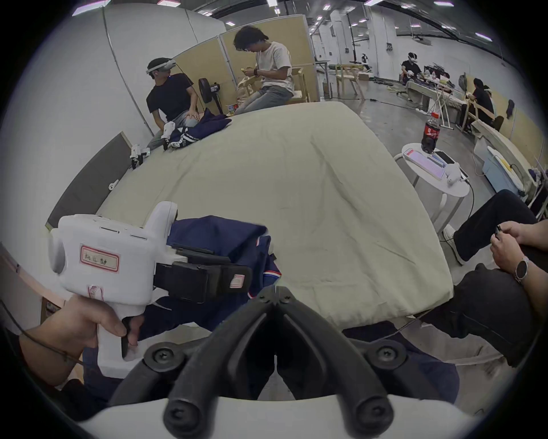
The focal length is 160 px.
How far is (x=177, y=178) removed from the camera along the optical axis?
60.1cm

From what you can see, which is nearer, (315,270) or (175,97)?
(315,270)

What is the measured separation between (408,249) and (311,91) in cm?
190.0

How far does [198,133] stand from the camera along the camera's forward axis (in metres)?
0.825

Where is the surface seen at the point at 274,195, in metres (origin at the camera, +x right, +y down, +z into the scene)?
(0.002, -0.059, 0.394)

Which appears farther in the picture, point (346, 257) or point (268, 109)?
point (268, 109)

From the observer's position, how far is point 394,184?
331 mm

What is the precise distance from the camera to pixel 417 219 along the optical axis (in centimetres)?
26.2

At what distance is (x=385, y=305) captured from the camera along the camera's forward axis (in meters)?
0.198

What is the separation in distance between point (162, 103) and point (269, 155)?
1547 millimetres

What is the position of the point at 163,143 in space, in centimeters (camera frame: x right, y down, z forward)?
(-86.1, -59.7, 99.2)

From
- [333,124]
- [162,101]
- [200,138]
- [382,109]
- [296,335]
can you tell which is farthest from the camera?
[382,109]

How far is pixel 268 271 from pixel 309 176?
266 millimetres

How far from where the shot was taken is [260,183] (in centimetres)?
43.5

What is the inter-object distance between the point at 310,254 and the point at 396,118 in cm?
260.9

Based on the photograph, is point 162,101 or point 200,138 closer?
point 200,138

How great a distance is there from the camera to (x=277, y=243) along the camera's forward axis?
0.312 m

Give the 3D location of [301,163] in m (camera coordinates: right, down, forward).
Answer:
(0.079, -0.165, 0.452)

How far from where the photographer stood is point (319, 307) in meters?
0.227

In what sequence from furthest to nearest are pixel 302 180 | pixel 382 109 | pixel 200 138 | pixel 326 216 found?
pixel 382 109 > pixel 200 138 > pixel 302 180 > pixel 326 216

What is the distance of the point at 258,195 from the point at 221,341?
0.371m

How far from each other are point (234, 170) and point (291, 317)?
0.506 m

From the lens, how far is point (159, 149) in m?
1.109
